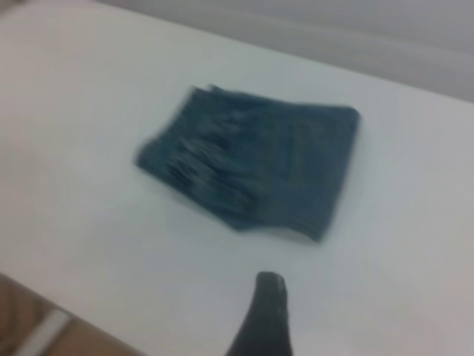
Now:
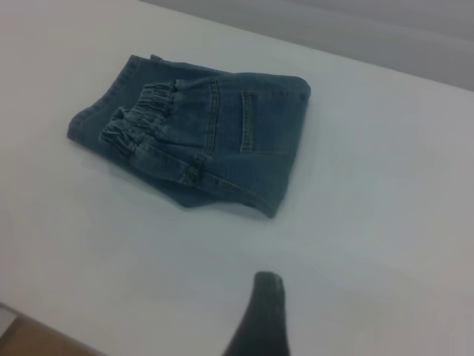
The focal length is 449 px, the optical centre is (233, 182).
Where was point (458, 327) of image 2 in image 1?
out of view
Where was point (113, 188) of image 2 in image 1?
[175, 212]
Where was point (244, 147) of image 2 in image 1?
[293, 176]
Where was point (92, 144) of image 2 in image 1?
[157, 172]
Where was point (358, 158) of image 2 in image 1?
[405, 188]
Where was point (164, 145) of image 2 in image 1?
[221, 175]
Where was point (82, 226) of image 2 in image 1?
[149, 247]
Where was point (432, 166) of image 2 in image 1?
out of view
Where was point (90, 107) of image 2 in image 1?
[156, 136]
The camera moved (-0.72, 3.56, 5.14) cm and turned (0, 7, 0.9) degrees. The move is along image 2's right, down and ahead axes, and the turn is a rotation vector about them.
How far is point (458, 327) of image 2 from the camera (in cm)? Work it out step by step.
Match in image 1: out of view, so can't triangulate
Depth ≈ 44.2 cm
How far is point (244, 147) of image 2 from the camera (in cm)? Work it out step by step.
Match in image 1: (293, 176)
Lens distortion: small
Corrected for the turn = (293, 176) rotated by (0, -7, -0.9) degrees = (238, 176)
Shift in y = 176 - 147 = 29 px
Pixels from centre = 176 - 182 = -6 px
Depth = (focal length × move down - pixels from centre × move ahead) / shift = (449 × 3.56 - (-6) × 5.14) / 29 = (1598.44 - (-30.84)) / 29 = 1629.28 / 29 = 56.2 cm
